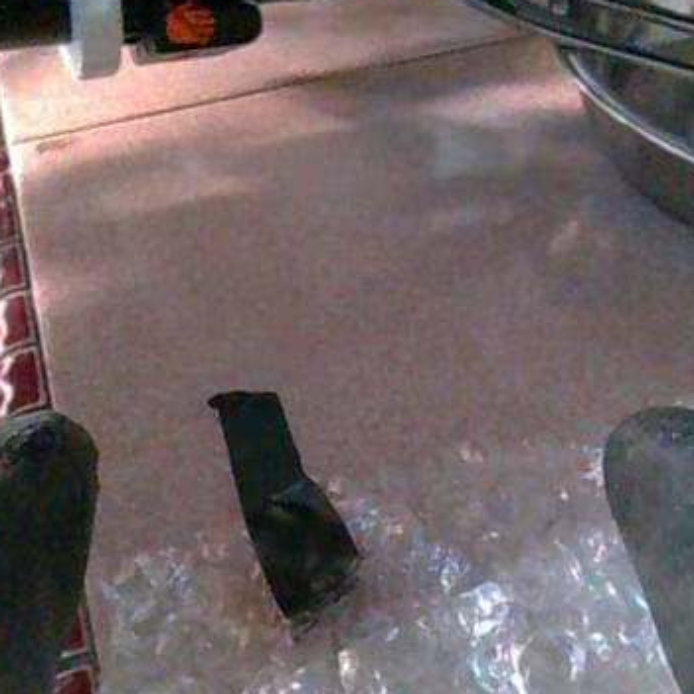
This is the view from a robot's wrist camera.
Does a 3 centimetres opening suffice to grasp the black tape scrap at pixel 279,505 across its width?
Yes.
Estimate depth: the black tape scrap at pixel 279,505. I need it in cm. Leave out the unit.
15.2
